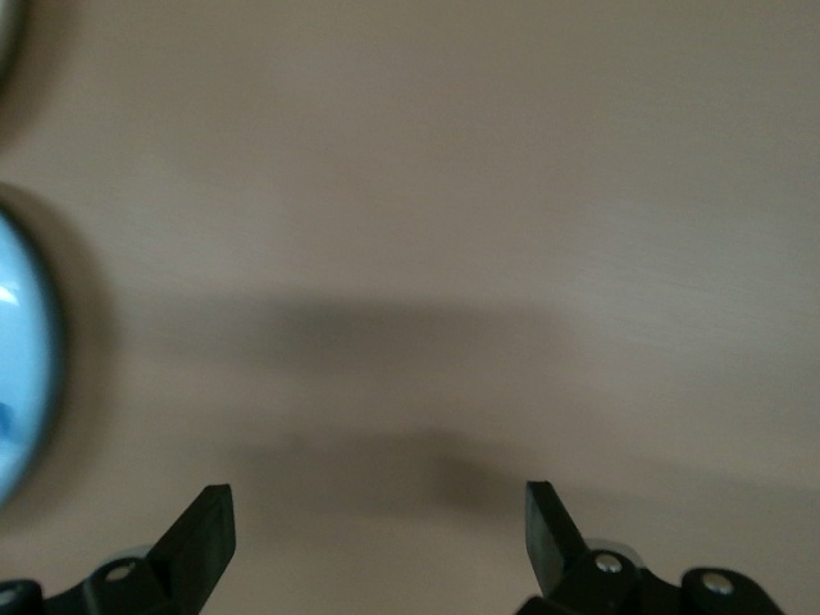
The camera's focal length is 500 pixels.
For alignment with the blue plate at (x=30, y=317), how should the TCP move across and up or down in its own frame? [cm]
Shift 18.1 centimetres left and 4.6 centimetres up.
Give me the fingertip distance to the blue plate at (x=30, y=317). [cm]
About 20.8 centimetres from the blue plate at (x=30, y=317).
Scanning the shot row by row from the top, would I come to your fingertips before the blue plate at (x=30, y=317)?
No.
